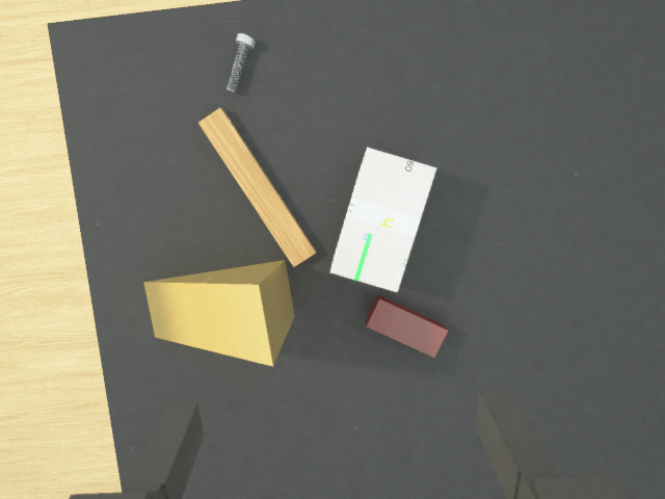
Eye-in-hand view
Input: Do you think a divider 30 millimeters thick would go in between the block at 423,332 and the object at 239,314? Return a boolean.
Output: True
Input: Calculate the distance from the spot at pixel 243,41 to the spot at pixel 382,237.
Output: ~196 millimeters
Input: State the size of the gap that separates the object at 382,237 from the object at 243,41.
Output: ~120 millimeters
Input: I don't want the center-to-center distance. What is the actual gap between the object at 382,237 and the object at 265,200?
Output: ~16 millimeters
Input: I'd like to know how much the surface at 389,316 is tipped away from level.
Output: ~0°
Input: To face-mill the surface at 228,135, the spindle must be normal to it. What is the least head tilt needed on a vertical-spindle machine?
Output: ~0°
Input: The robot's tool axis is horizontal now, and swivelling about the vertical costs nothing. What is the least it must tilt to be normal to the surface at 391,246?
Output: ~90°
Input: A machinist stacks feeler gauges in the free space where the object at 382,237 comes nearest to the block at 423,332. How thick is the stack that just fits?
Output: ~14 millimeters
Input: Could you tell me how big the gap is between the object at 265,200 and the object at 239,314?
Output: ~5 millimeters
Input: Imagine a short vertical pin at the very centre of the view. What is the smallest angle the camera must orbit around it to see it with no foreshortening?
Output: ~84°
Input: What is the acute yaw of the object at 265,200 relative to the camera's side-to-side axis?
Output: ~57°
